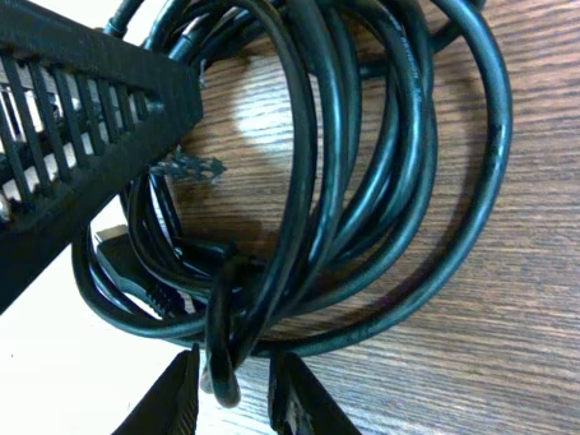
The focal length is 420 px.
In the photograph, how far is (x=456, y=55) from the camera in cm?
12.2

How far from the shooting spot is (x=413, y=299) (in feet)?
0.372

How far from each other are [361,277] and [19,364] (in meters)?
0.200

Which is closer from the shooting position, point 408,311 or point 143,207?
point 408,311

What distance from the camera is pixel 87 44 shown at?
0.085 meters

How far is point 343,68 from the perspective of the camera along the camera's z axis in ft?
0.347

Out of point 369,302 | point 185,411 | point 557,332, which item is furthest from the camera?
point 369,302

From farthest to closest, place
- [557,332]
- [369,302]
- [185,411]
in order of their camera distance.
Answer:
[369,302]
[557,332]
[185,411]

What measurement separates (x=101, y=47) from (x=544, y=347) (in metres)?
0.124

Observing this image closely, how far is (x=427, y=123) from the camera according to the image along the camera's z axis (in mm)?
106

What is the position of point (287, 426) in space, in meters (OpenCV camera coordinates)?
(-0.001, 0.043, 0.085)

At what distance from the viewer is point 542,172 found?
0.110m

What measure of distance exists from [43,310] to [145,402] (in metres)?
0.173

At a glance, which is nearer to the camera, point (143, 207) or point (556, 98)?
point (556, 98)

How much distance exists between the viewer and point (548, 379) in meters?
0.104

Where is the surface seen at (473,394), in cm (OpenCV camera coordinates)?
(4.6, 4.5, 11.0)

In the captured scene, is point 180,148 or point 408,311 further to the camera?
point 180,148

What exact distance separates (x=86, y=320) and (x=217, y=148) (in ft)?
0.345

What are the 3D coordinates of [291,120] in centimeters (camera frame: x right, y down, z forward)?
(0.0, -3.4, 14.5)

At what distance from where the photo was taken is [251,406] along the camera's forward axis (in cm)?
13.8

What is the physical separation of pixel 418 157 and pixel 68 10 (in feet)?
0.726

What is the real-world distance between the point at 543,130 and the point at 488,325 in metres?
0.051

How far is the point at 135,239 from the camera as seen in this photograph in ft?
0.466
